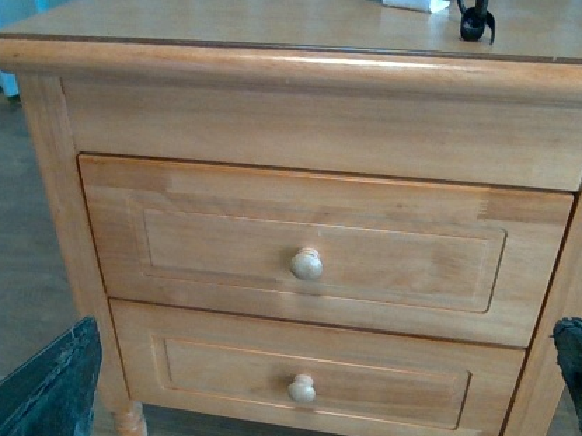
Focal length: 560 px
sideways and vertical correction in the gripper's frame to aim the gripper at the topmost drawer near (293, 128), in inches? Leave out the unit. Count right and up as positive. 0.2, -3.2
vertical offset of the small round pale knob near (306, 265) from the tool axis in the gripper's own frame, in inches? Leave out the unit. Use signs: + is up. -7.3
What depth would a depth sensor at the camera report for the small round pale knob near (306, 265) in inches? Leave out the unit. 16.9
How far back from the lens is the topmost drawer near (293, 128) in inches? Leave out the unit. 15.6
